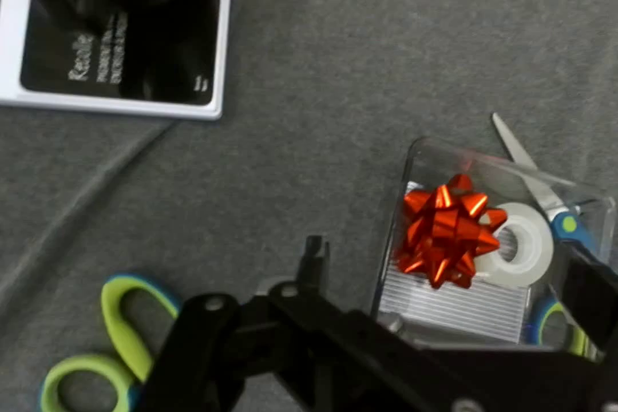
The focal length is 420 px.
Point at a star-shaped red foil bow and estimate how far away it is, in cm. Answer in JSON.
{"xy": [450, 232], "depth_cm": 24.6}
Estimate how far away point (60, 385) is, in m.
0.225
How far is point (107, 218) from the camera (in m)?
0.239
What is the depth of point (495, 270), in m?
0.271
